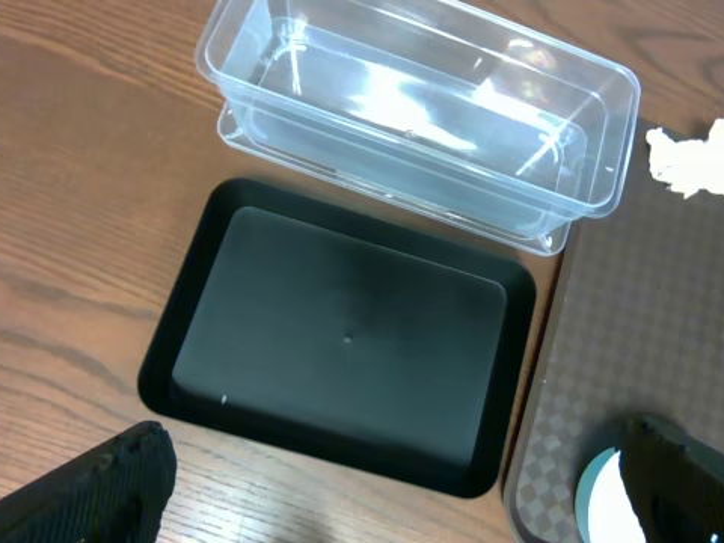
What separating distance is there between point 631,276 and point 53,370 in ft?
1.60

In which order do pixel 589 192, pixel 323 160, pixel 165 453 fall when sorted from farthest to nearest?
pixel 323 160 → pixel 589 192 → pixel 165 453

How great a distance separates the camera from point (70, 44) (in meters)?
0.45

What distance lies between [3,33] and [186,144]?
18.9 centimetres

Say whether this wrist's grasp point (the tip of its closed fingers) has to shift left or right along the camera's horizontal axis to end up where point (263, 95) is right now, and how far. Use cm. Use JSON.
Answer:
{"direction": "left", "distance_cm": 7.3}

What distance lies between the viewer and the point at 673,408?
0.41 meters

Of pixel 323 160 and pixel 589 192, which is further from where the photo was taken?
pixel 323 160

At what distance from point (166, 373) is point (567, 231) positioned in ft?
1.18

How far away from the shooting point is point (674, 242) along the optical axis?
44.6 cm

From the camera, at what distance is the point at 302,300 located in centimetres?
40.6

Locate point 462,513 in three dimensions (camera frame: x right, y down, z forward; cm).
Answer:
(7.9, 19.0, 38.0)

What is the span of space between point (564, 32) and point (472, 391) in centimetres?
37.9

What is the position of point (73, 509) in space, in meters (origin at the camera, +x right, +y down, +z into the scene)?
(-0.042, 0.034, 0.073)

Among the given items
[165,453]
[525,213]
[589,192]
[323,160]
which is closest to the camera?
[165,453]

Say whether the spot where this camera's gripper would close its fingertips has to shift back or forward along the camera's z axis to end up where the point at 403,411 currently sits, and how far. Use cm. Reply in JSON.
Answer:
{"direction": "forward", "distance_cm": 29.7}

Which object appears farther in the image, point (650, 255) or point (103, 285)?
point (650, 255)

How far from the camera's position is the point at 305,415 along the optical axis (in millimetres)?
386

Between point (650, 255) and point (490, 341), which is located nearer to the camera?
point (490, 341)

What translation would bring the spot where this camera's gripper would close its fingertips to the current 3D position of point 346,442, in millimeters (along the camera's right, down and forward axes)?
(-17, 100, 288)

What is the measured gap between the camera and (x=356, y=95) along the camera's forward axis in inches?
17.90

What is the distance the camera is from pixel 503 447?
1.245 feet

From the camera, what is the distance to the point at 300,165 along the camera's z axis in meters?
0.43

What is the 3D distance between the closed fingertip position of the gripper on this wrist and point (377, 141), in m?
0.28

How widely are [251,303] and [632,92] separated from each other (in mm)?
342

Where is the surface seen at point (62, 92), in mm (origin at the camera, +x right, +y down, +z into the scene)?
(-259, -155, 438)

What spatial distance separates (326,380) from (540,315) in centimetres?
19.2

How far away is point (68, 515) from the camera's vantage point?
0.235 ft
